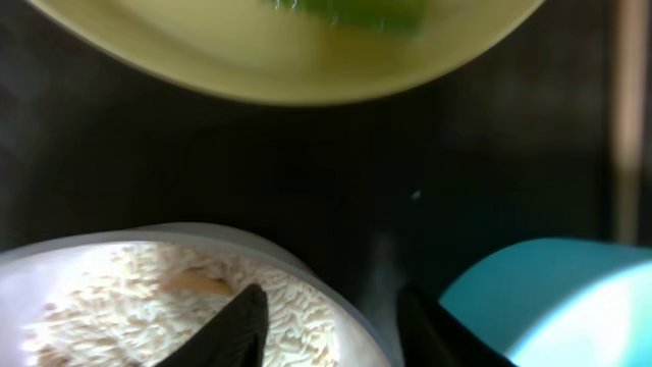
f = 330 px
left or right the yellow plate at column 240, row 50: left
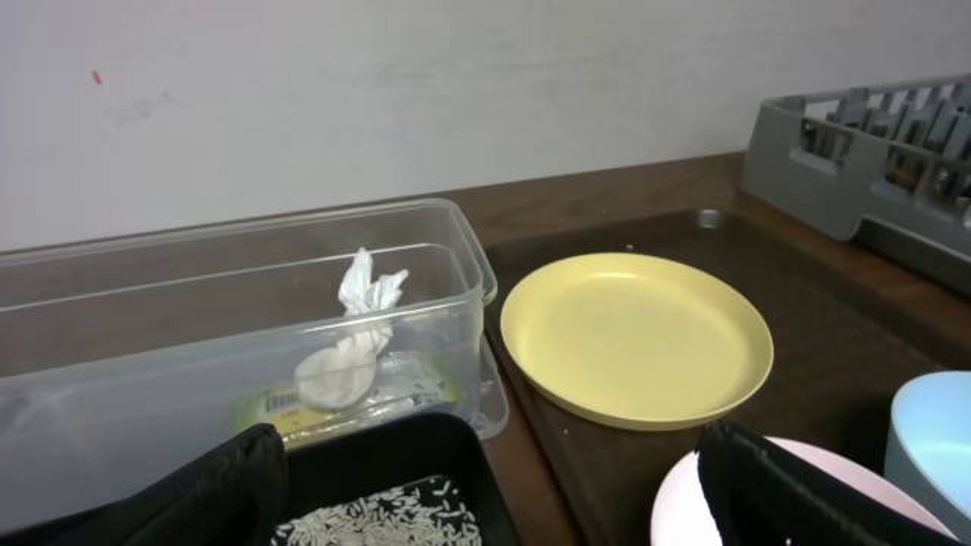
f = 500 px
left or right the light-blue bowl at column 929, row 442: right
